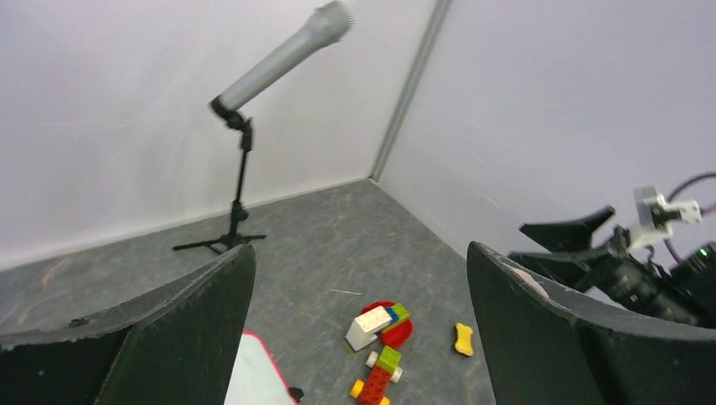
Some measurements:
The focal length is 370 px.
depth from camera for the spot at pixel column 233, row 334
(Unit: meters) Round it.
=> Close to 0.12 meters.
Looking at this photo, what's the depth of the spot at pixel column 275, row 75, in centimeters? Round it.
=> I'd say 51 centimeters.
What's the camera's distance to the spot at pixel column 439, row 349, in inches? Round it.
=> 29 inches.
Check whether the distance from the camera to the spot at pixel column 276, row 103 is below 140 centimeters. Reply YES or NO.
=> YES
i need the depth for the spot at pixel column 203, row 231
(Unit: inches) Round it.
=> It's 31 inches away.
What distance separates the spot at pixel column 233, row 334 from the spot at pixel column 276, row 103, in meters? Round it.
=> I get 0.73 meters.
